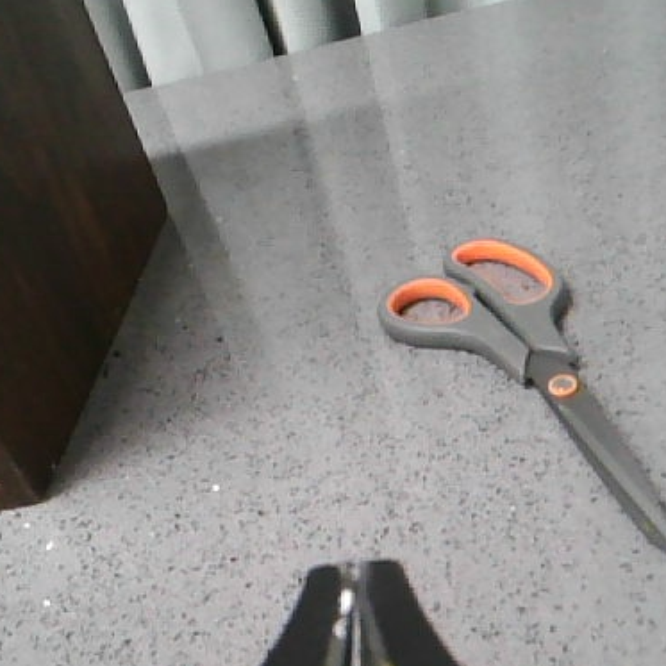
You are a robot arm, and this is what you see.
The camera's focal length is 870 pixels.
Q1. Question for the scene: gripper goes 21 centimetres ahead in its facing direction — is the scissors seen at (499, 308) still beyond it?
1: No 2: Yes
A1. 2: Yes

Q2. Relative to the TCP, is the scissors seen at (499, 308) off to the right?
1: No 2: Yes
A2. 2: Yes

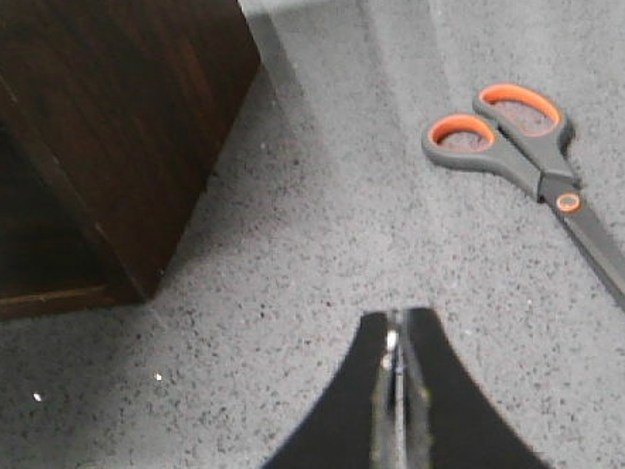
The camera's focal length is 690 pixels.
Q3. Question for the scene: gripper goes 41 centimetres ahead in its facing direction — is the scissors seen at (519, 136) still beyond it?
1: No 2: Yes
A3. 1: No

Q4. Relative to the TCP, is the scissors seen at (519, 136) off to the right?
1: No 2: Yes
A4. 2: Yes

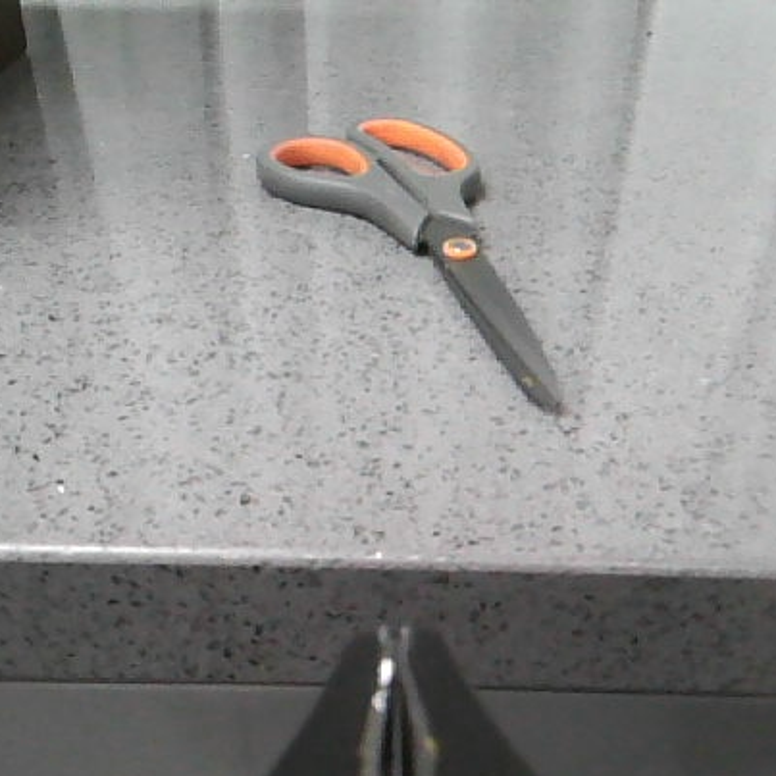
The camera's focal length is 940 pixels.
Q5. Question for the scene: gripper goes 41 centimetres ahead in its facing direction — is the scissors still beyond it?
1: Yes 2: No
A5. 2: No

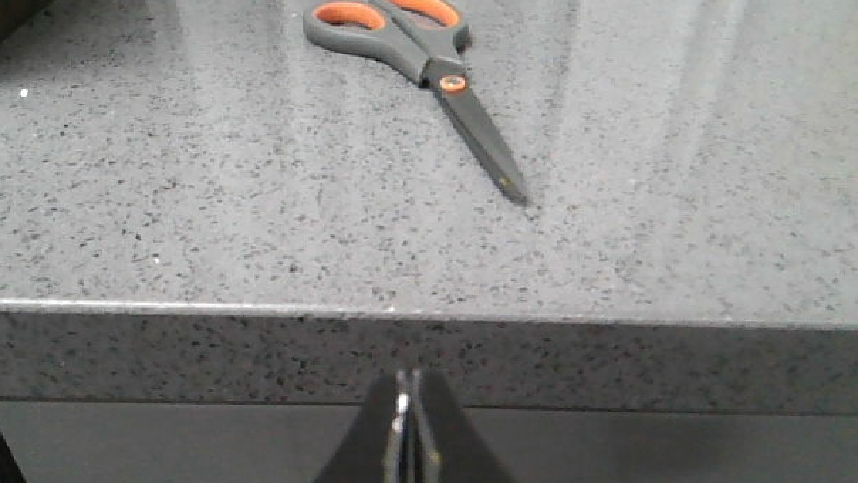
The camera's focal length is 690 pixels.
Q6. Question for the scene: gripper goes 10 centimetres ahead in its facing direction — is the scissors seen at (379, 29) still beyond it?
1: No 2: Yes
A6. 2: Yes

